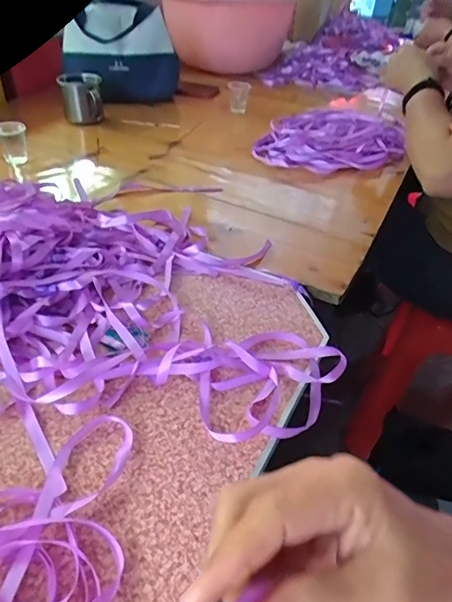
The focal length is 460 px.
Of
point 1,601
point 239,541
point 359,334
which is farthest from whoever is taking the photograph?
point 359,334

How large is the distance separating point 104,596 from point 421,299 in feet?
2.57

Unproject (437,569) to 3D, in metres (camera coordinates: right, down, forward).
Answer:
(0.092, 0.117, 0.200)

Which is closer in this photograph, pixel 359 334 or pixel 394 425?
pixel 394 425

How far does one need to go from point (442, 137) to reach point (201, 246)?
407 mm

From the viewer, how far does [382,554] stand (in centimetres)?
18.7

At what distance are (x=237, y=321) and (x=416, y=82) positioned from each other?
2.000 feet

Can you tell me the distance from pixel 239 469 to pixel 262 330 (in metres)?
0.16

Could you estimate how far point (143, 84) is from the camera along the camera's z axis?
101.6 cm

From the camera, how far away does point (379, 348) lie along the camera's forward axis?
4.326 ft

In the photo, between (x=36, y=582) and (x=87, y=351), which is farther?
(x=87, y=351)

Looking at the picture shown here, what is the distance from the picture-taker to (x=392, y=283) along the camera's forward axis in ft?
3.05

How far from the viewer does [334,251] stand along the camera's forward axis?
60.3cm

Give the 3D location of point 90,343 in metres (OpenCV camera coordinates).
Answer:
(-0.130, 0.041, 0.441)

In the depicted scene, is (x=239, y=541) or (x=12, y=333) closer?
(x=239, y=541)

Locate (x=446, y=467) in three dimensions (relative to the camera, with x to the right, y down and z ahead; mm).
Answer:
(330, 250, 688)

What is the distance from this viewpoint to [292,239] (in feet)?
2.02

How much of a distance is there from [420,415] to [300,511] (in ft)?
3.83

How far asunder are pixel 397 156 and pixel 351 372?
0.74 m

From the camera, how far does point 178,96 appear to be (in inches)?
44.04

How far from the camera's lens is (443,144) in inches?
27.15

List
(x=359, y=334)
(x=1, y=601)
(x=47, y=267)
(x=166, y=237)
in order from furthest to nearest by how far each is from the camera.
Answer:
1. (x=359, y=334)
2. (x=166, y=237)
3. (x=47, y=267)
4. (x=1, y=601)

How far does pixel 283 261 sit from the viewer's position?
1.942 feet
